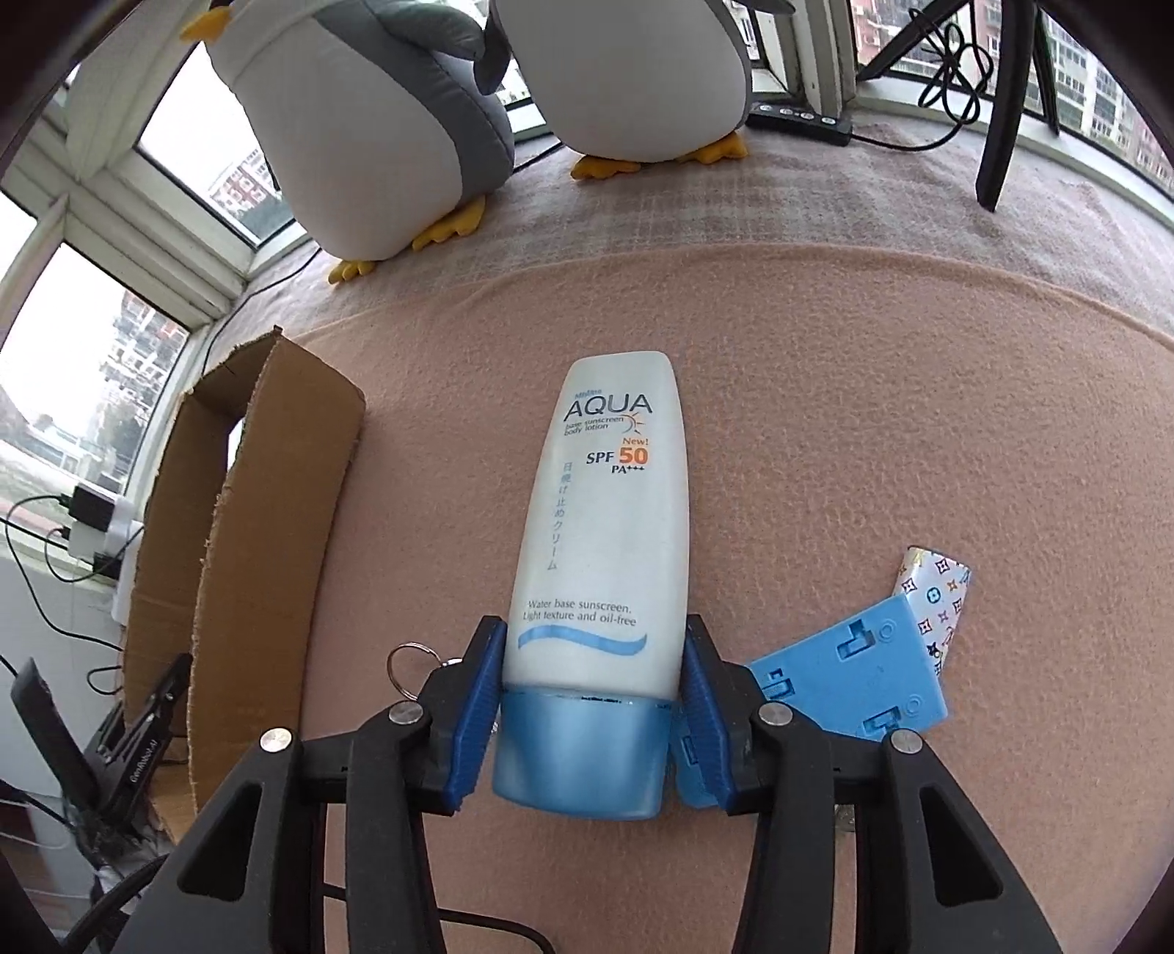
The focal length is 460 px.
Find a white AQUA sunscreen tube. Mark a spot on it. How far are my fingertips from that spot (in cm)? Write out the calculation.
Where the fingertips would meet: at (593, 635), depth: about 12.9 cm
White AQUA sunscreen tube: at (596, 610), depth: about 9.7 cm
Ahead = object depth - fingertip depth = 9.7 - 12.9 = -3.2 cm
Right of the fingertips: about 0.0 cm
Down from the fingertips: about -1.5 cm
Straight-line distance = sqrt(ahead^2 + right^2 + down^2) = sqrt((-3.2)^2 + 0.0^2 + (-1.5)^2) = 3.5 cm
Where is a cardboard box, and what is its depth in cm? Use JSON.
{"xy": [230, 555], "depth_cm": 13.5}
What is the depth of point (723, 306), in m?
0.158
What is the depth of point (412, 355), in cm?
21.4
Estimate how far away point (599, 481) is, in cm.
11.2
